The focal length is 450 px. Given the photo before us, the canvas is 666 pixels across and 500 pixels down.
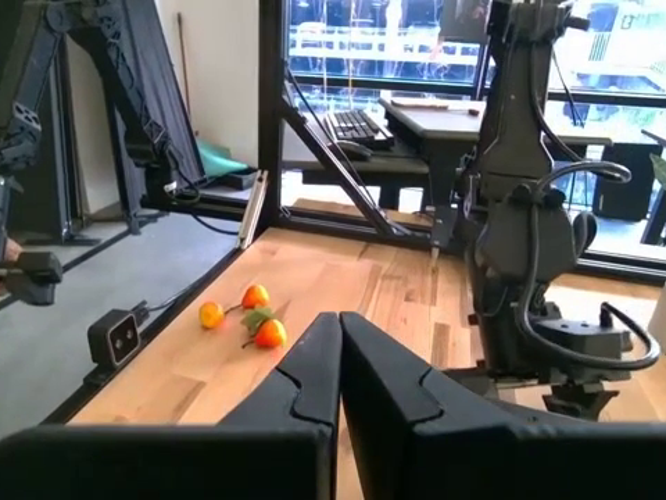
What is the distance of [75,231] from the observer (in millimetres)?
2717

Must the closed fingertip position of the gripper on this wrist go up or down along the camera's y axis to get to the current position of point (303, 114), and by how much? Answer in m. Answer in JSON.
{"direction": "up", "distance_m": 0.251}

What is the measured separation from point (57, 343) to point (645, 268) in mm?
1902

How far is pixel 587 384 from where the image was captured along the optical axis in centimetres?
38.1

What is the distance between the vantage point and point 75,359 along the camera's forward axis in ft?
5.364

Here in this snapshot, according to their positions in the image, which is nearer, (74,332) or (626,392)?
(626,392)

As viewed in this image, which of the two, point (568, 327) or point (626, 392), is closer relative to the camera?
point (568, 327)

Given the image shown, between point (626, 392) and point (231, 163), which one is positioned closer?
point (626, 392)

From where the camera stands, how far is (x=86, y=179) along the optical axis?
2.772 meters

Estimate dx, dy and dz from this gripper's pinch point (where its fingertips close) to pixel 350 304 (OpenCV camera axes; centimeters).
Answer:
(2.0, 5.6, 50.6)

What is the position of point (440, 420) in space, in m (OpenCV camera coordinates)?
(0.014, 0.022, 0.059)

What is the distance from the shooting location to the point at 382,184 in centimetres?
108.5

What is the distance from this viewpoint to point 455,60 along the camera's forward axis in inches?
136.21

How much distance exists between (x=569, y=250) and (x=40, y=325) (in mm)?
2064

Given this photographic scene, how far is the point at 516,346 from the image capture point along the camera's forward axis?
36.2cm

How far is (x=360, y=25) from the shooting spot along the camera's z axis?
3.486m

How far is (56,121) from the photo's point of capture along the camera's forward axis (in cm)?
240.3

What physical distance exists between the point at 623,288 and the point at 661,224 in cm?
228.7

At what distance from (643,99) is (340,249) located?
11.181ft

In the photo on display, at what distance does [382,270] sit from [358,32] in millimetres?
3278

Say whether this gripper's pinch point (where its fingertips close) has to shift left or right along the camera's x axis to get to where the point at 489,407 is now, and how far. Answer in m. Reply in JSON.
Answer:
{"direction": "right", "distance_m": 0.019}

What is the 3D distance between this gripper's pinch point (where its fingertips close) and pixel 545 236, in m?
0.276

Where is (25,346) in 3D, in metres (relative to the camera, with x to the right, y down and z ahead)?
(-1.218, 0.382, 1.679)

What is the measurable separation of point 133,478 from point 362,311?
57.6 centimetres

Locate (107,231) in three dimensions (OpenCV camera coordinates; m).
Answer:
(-1.454, -0.121, 2.781)

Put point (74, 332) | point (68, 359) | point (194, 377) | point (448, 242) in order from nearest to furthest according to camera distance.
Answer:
point (194, 377) → point (448, 242) → point (68, 359) → point (74, 332)

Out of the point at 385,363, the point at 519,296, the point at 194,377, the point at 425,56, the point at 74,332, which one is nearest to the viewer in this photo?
the point at 385,363
